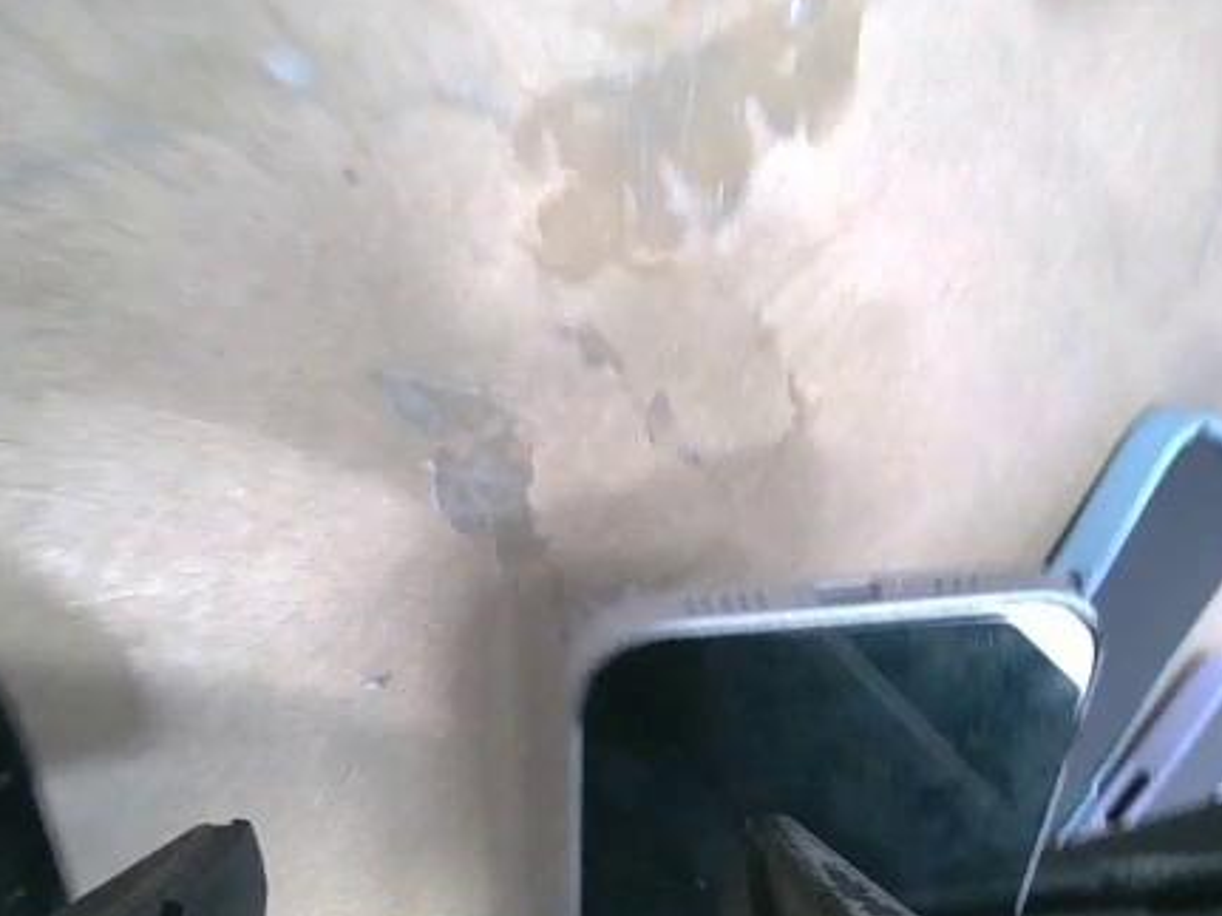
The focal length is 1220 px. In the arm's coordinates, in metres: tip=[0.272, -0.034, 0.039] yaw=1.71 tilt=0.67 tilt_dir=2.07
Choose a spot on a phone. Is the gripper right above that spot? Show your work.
Phone: at (863, 707)
Spot straight below the gripper: (353, 696)
Error right in the image ≈ 0.049 m
Error up in the image ≈ 0.006 m
Image right, in the arm's axes = (cos(yaw), sin(yaw)) = (cos(1.71), sin(1.71)) = (-0.139, 0.990)
Image up, in the arm's axes = (-sin(yaw), cos(yaw)) = (-0.990, -0.139)
Move = error right × image right + error up × image up = 0.049 × (-0.139, 0.990) + 0.006 × (-0.990, -0.139) = (-0.013, 0.048) m
New position = tip + move = (0.272, -0.034) + (-0.013, 0.048) = (0.259, 0.014) m
Distance to move = √((-0.013)² + 0.048²) = 0.050 m
Lined up (within 0.02 m)? 0.050 ≥ 0.02, so no
